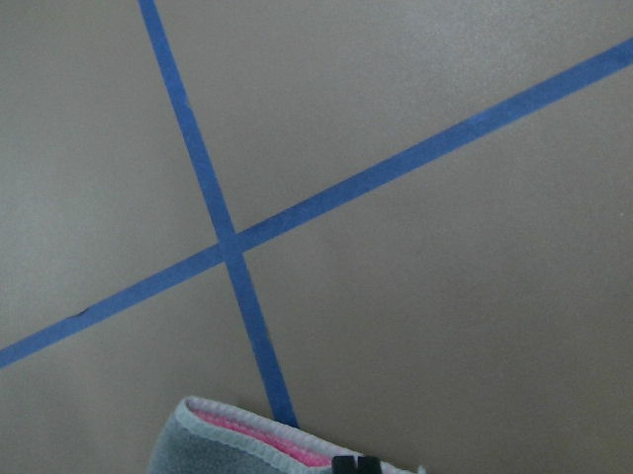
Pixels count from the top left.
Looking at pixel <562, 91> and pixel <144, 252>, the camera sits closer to pixel <562, 91>.
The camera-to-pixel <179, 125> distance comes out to 247 mm.
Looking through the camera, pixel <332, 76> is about 222 mm away.
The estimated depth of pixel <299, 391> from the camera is 201 mm.
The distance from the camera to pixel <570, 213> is 178 mm.
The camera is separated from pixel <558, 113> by 186 mm.
